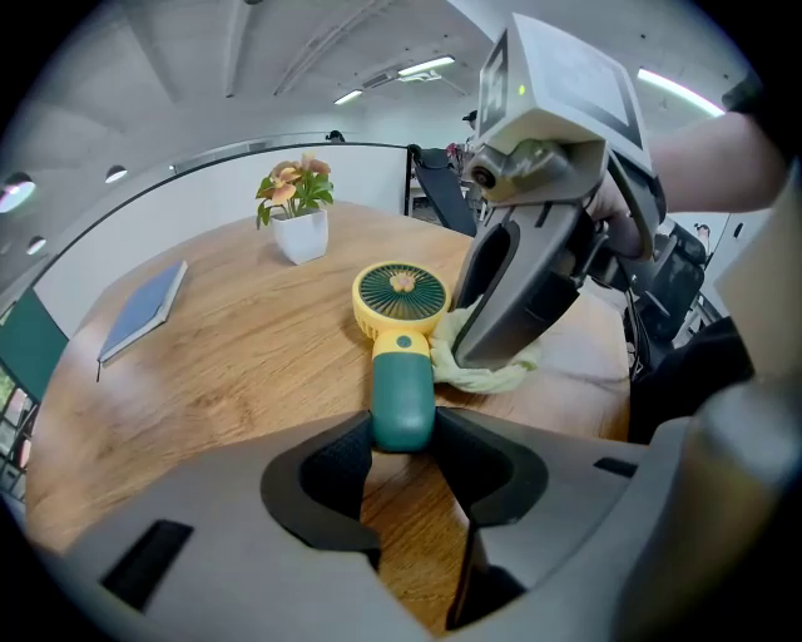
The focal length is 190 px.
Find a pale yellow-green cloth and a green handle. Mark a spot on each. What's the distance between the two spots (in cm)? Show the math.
Pale yellow-green cloth: pixel (471, 380), depth ~ 10.1 cm
Green handle: pixel (402, 398), depth ~ 9.6 cm
Gap in the image plane ~ 4.0 cm
Depth gap = 10.1 - 9.6 = 0.5 cm
Distance = sqrt(gap in the image plane**2 + depth gap**2) = sqrt(4.0**2 + 0.5**2) = 4.0 cm
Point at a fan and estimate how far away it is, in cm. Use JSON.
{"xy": [399, 300], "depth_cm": 12.6}
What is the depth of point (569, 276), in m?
0.069
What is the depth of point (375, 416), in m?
0.094
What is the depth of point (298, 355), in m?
0.140
